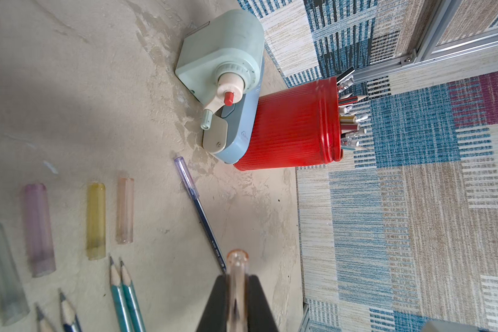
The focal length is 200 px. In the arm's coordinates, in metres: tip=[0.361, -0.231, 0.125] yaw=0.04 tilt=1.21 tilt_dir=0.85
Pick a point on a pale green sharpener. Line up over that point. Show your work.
Pale green sharpener: at (223, 48)
Going straight down, the gripper lands at: (112, 268)
Gap right in the image ≈ 0.029 m
Gap up in the image ≈ 0.174 m
Image right, in the arm's axes = (cos(yaw), sin(yaw)) = (cos(0.04), sin(0.04)) = (0.999, 0.040)
Image up, in the arm's axes = (-sin(yaw), cos(yaw)) = (-0.040, 0.999)
Move = gap right · image right + gap up · image up = 0.029 · (0.999, 0.040) + 0.174 · (-0.040, 0.999) = (0.022, 0.175) m
New position = tip + move = (0.361, -0.231) + (0.022, 0.175) = (0.383, -0.056) m
Distance to move = √(0.022² + 0.175²) = 0.176 m
Lined up before the move (within 0.02 m)? 0.176 ≥ 0.02, so no
